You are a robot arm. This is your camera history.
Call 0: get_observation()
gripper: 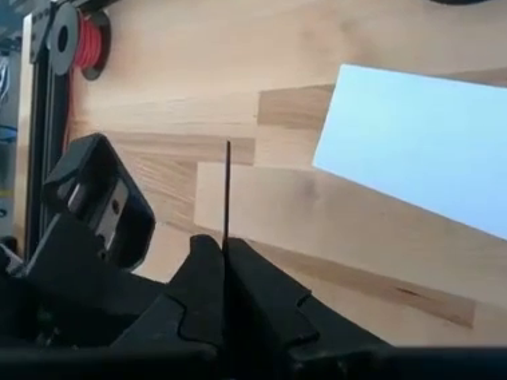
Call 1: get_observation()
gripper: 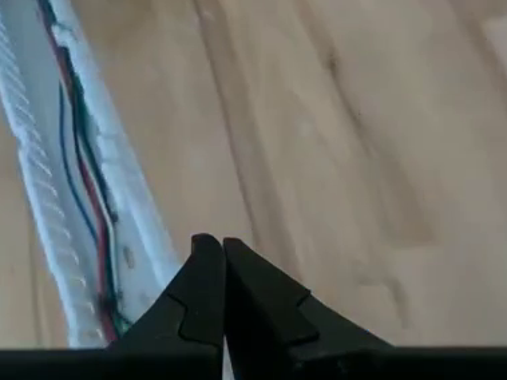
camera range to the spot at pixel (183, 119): 10 inches
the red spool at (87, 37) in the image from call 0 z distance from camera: 15 inches
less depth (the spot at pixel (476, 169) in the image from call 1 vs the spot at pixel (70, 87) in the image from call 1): The spot at pixel (476, 169) in the image from call 1
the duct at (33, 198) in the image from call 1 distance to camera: 10 inches
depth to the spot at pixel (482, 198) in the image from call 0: 7 inches
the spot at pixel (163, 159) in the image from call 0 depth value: 13 inches
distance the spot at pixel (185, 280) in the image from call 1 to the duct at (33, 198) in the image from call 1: 8 inches
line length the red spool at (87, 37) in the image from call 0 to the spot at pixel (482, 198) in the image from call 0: 14 inches
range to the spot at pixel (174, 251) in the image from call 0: 12 inches
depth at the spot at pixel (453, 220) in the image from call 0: 7 inches
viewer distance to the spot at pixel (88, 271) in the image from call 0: 5 inches
